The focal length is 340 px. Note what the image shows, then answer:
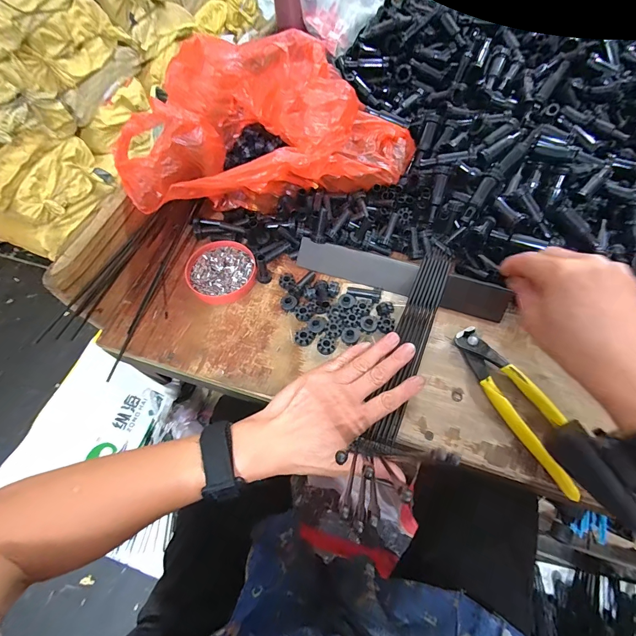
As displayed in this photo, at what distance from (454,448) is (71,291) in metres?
0.397

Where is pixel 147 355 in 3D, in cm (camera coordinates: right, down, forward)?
(-18.5, 4.0, 36.4)

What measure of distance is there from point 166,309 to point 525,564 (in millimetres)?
500

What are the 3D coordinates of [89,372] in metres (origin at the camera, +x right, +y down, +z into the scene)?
(-0.798, 0.191, 1.173)

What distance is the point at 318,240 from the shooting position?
39.2 cm

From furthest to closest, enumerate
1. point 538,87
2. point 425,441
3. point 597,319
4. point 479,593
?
point 538,87 > point 479,593 > point 425,441 > point 597,319

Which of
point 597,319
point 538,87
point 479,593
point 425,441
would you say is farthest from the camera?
point 538,87

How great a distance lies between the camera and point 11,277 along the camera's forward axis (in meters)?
1.445

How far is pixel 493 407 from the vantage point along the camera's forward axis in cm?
32.5

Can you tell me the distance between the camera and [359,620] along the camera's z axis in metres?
0.383

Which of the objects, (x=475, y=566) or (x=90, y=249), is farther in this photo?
(x=475, y=566)

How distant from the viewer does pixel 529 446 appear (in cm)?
30.5

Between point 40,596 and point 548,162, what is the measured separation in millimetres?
1455

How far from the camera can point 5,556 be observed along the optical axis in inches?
8.99

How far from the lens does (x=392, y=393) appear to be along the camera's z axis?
0.313 metres

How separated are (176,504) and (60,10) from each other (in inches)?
59.78

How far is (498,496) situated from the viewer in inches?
14.84

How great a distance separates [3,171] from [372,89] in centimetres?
131.4

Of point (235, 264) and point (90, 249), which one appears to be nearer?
point (90, 249)

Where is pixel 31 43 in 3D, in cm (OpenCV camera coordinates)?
(-85.8, -82.1, 100.8)

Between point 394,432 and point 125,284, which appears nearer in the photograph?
point 394,432

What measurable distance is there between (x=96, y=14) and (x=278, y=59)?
1.322 meters

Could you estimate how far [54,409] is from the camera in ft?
3.724
